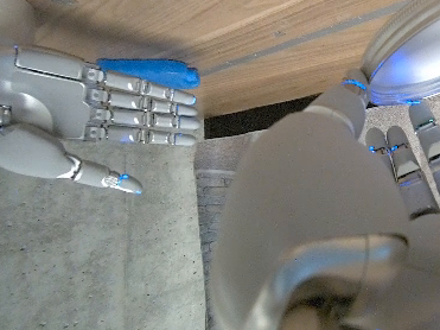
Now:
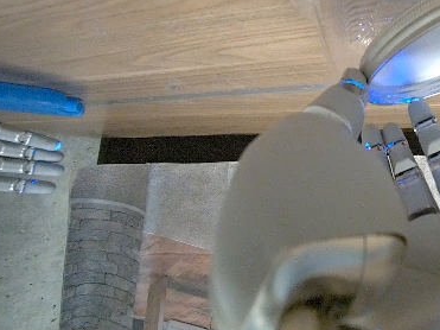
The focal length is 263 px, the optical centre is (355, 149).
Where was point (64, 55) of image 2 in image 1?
[193, 7]
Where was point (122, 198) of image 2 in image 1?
[231, 167]
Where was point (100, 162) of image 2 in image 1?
[209, 137]
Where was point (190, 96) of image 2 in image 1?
[291, 44]
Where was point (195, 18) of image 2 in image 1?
out of view
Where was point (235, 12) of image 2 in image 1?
out of view
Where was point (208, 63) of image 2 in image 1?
out of view
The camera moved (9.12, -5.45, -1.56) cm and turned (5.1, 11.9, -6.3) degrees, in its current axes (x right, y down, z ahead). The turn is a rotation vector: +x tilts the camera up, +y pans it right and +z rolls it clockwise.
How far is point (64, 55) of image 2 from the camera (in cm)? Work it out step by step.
Same point in image 1: (193, 7)
Lens distortion: small, but non-square pixels can throw off triangulation
Estimated depth ≈ 29.9 cm
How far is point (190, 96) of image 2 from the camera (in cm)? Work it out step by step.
Same point in image 1: (291, 44)
Lens distortion: small, but non-square pixels can throw off triangulation
Estimated depth ≈ 41.6 cm
